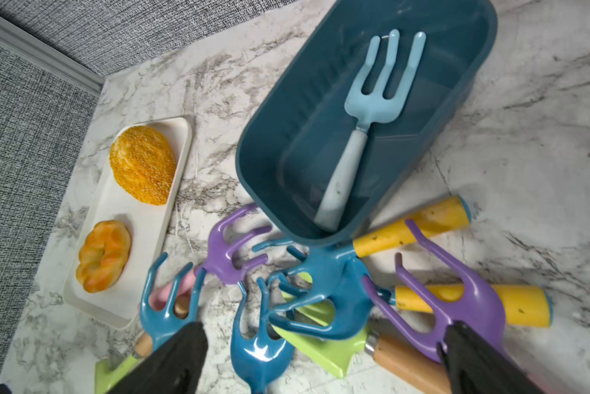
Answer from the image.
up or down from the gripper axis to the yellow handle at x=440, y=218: down
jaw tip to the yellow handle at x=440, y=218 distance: 154 mm
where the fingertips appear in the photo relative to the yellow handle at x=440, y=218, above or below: below
